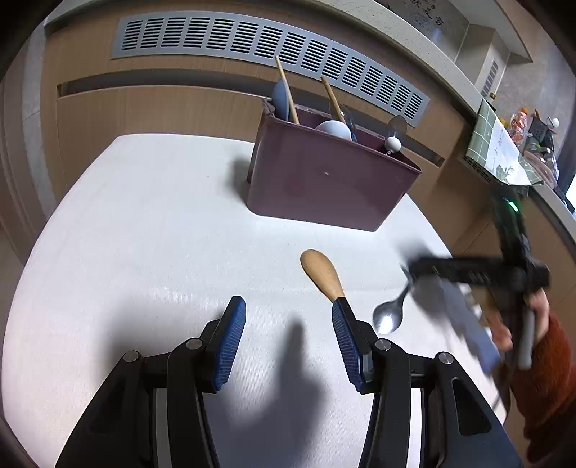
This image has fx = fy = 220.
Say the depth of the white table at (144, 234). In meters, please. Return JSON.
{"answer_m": 0.170}
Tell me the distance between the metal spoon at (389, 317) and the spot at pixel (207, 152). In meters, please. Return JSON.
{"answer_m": 0.318}
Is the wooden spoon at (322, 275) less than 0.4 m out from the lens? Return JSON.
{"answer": true}
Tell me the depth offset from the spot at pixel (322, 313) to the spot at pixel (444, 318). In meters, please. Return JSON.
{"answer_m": 0.038}
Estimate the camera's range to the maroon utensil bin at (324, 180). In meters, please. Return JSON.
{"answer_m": 0.210}
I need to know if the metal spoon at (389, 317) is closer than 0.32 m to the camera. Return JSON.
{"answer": true}
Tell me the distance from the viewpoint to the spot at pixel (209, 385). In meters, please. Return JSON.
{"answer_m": 0.063}
